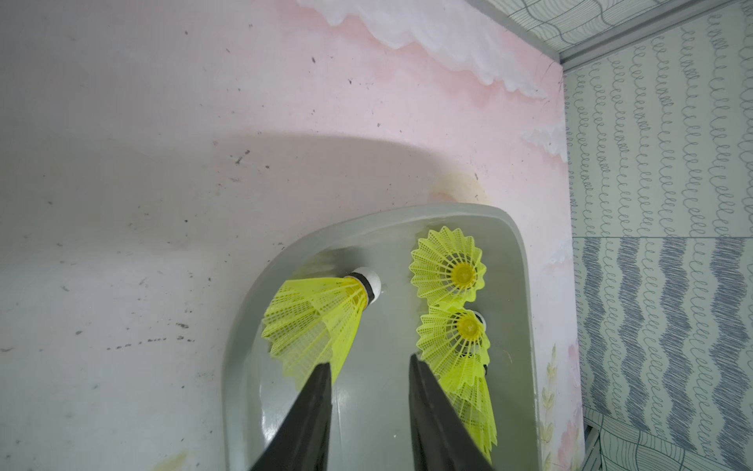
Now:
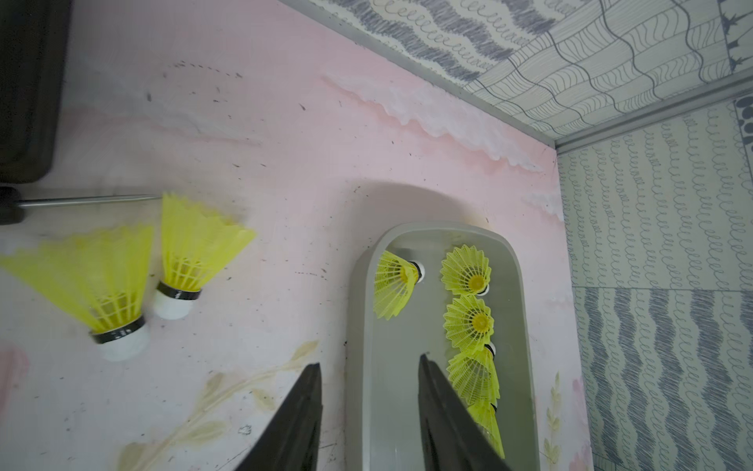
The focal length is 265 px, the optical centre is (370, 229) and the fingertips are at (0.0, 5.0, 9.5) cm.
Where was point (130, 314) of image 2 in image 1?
out of view
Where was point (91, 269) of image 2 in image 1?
out of view
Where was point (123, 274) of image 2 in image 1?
out of view
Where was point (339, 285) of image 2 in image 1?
[218, 344]
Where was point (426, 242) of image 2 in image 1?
[384, 232]
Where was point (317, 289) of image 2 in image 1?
[174, 362]
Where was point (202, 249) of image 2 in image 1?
out of view
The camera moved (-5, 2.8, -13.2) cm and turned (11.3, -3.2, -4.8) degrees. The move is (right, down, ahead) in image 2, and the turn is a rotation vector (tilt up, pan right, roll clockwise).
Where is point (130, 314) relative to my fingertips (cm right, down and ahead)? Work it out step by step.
In image 1: out of view, so can't triangulate
Estimated depth ≈ 16.7 cm
Right of the camera ≈ -15.2 cm
Down from the camera ≈ 5.1 cm
From the fingertips = (right, down, depth) - fingertips = (-15.2, 5.1, 16.7) - (0.0, 5.0, 9.5) = (-15.2, 0.1, 7.2) cm
If I closed now, would that point be between the fingertips? no
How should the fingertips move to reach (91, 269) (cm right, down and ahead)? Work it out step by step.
In image 1: out of view, so can't triangulate
Estimated depth ≈ 14.6 cm
Right of the camera ≈ -15.5 cm
Down from the camera ≈ 2.1 cm
From the fingertips = (right, down, depth) - fingertips = (-15.5, 2.1, 14.6) - (0.0, 5.0, 9.5) = (-15.5, -2.9, 5.1) cm
If I closed now, would that point be between the fingertips? no
